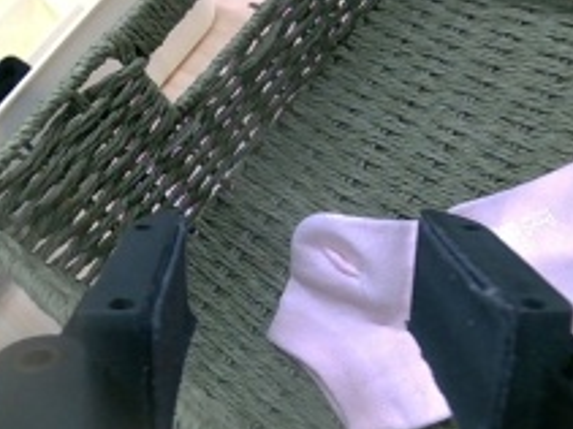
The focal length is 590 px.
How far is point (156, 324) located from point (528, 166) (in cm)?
22.5

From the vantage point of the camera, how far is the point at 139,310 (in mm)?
72

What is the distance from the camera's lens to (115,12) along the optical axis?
0.308 meters

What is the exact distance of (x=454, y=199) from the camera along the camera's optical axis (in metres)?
0.262

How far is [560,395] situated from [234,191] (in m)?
0.235

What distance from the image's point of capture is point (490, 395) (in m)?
0.076

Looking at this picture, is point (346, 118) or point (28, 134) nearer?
point (28, 134)

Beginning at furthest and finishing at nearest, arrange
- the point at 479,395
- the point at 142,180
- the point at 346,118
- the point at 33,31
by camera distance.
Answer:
1. the point at 33,31
2. the point at 346,118
3. the point at 142,180
4. the point at 479,395

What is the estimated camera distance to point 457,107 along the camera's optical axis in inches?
11.22

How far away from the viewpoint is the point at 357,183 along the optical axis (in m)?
0.282

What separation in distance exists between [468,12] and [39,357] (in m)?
0.297

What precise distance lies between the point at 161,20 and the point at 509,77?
0.542 feet

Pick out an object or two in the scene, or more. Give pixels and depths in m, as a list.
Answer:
- green wicker basket [221,123]: 0.275 m

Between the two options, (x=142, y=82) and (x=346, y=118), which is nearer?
(x=142, y=82)

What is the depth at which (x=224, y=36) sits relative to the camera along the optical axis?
1.208 ft

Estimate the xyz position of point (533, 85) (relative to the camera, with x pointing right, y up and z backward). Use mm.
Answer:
(113, 59, -278)

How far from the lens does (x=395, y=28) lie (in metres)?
0.320

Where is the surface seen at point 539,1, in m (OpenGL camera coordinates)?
(0.125, 0.106, -0.301)
